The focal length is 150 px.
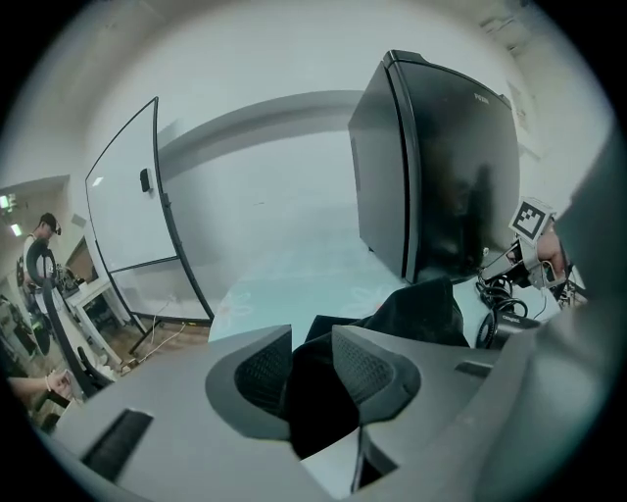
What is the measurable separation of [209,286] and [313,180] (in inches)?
42.64

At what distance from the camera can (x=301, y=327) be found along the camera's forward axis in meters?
0.260

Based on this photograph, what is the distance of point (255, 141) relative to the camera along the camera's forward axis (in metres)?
0.674

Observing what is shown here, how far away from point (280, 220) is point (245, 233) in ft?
0.798

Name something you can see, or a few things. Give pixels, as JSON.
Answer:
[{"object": "whiteboard", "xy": [128, 197]}]

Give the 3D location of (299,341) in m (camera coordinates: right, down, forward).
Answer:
(-0.023, 0.154, 0.227)

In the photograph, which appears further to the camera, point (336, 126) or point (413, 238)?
point (336, 126)

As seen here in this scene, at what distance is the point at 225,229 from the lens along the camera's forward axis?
0.852 meters

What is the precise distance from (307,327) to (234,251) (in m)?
0.830

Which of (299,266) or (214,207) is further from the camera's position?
(214,207)

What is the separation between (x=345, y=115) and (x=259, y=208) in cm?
71.4

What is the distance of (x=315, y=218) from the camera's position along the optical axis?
0.825 metres

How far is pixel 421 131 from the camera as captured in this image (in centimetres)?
16.5

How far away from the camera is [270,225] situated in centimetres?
84.3

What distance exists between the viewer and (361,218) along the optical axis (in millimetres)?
553

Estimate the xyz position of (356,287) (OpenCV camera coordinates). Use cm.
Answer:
(10.5, 8.9, 34.6)

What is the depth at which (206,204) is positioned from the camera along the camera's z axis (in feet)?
2.600

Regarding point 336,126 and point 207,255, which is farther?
point 207,255
